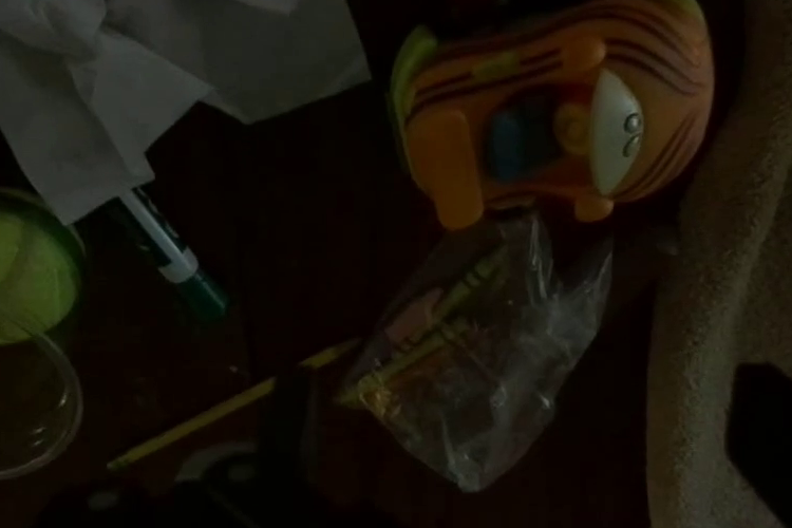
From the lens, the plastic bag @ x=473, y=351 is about 37.7 cm away.
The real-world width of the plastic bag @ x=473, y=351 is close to 8.6 cm.
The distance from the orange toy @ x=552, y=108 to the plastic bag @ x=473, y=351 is 14.0 cm.
